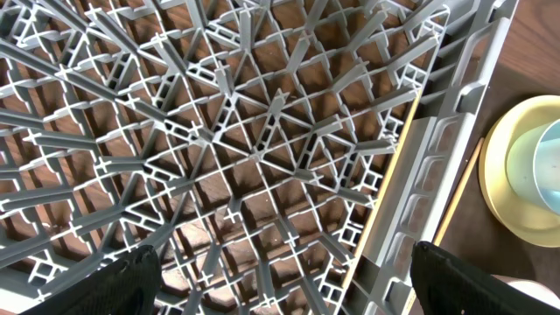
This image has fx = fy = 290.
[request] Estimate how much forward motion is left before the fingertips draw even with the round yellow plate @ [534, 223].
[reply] 21 cm
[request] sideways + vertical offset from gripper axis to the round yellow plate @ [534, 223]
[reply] Right 32 cm; down 16 cm
